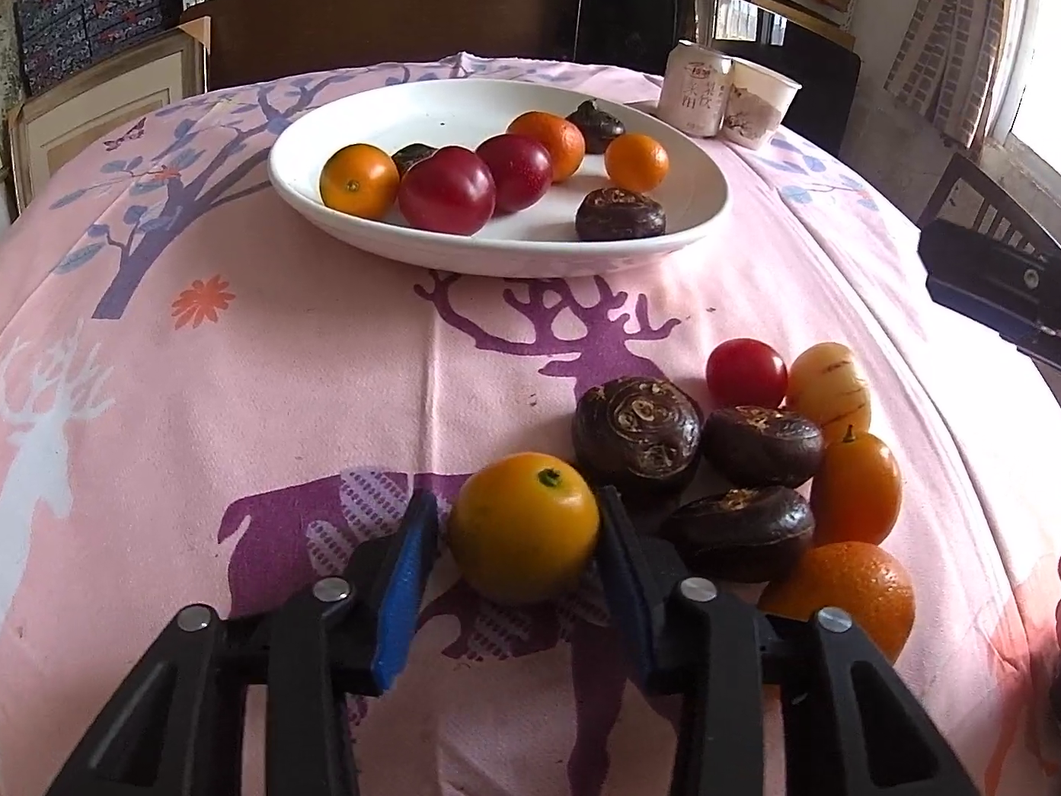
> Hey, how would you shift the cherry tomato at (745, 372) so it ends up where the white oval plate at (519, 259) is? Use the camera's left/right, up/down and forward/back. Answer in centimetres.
8.0 centimeters left / 3.9 centimeters up / 0.8 centimeters forward
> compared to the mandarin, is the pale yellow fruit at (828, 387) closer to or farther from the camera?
farther
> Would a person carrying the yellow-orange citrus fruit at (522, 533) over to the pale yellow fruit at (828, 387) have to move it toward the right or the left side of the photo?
right
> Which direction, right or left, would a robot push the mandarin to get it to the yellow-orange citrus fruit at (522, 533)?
left
